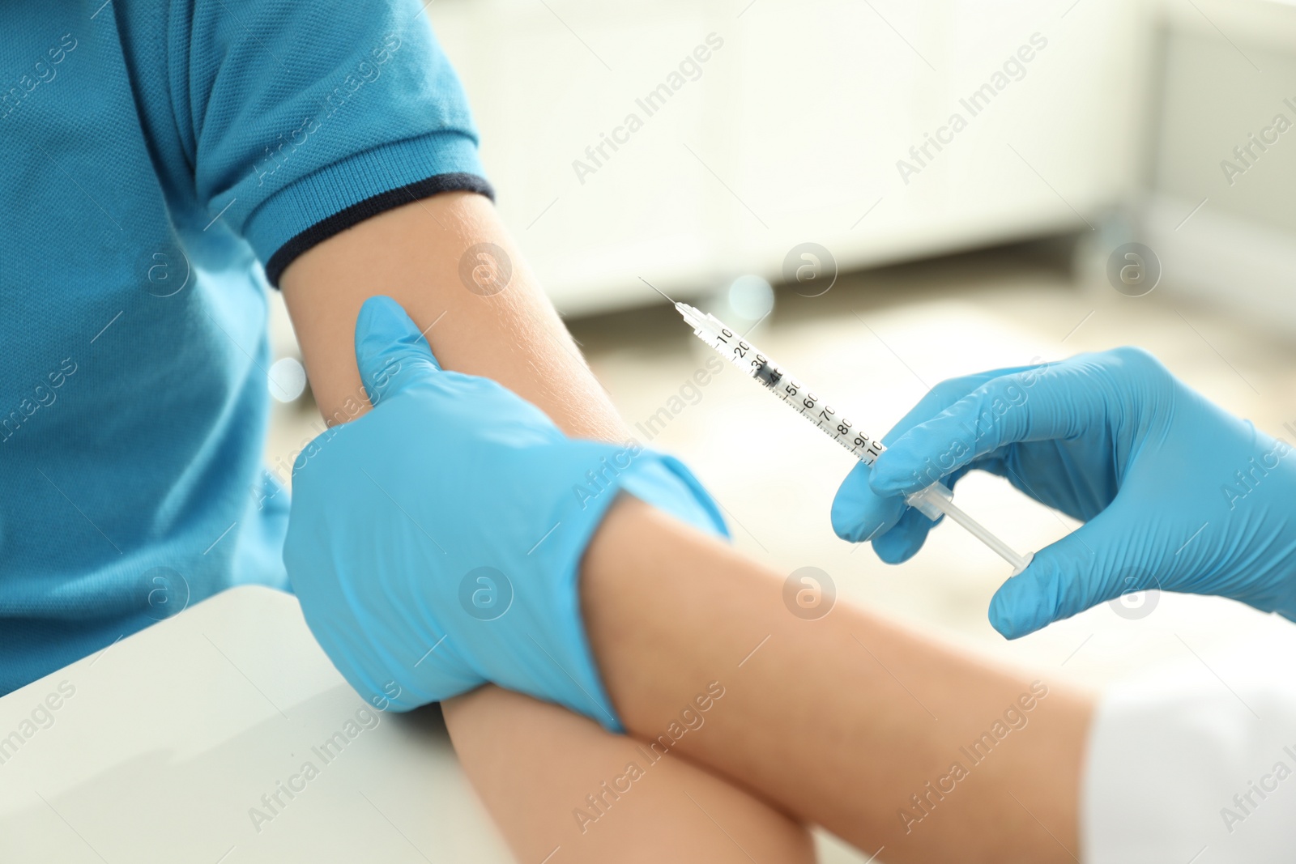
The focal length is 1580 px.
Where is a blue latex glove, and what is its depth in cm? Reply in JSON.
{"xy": [459, 530], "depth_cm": 46.7}
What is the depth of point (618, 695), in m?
0.463
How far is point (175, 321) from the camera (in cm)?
54.3
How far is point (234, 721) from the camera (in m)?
0.471
